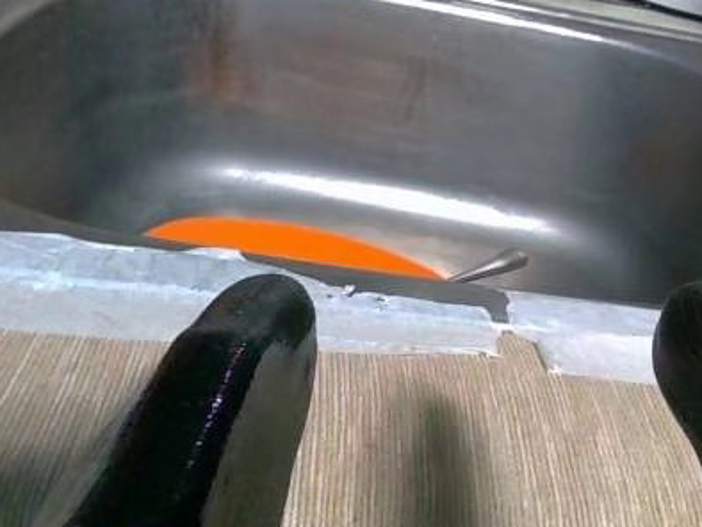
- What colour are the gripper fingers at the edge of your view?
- Black
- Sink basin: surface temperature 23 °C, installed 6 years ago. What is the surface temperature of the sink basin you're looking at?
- 23 °C
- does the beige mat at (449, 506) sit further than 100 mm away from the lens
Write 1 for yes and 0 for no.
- 1
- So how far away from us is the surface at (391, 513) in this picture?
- 149 mm
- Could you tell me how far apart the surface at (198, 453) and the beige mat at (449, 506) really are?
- 98 mm
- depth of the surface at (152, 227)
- 530 mm
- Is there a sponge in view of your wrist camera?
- No, I can't see a sponge.
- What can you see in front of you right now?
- My black gripper fingers are over a striped beige surface beside a metal sink, which holds a partly hidden orange object and what looks like a metal utensil handle.
